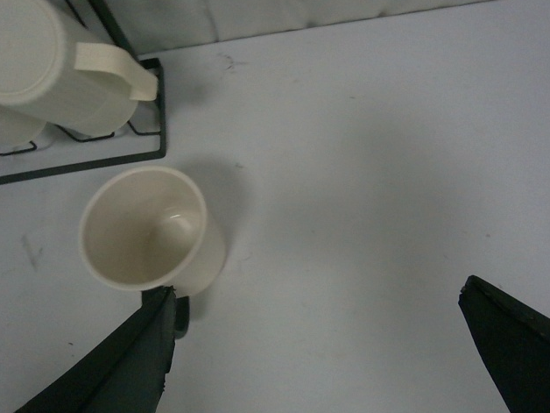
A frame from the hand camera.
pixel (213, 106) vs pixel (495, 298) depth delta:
30.3 cm
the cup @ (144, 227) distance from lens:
32.3 cm
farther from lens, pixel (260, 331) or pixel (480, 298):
pixel (260, 331)
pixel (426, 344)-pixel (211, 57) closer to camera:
pixel (426, 344)
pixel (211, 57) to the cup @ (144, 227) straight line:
22.1 cm
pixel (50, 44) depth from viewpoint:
21.9 cm
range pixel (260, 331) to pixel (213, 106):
24.3 cm
